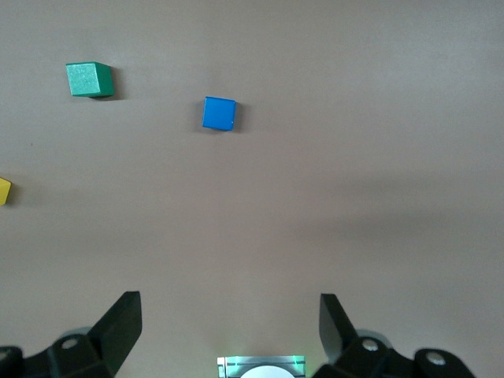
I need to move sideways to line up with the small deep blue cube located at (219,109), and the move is 4.3 centimetres left.
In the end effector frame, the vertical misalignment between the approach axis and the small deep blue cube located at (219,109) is 15.1 centimetres up.
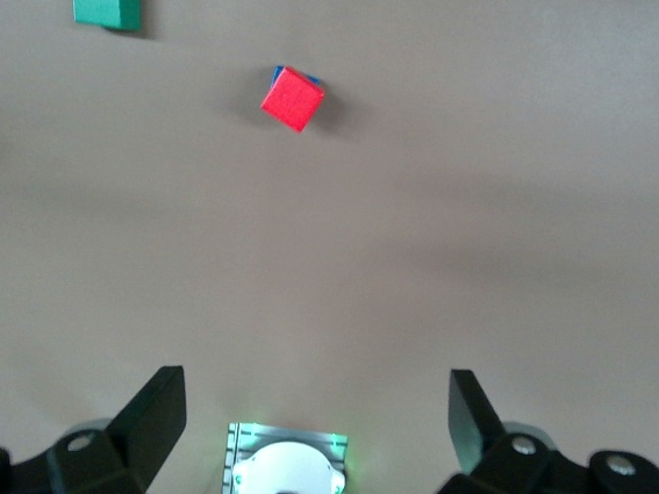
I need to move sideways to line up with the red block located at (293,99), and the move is 4.7 centimetres left.
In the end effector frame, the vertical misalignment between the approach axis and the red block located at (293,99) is 14.6 centimetres up.
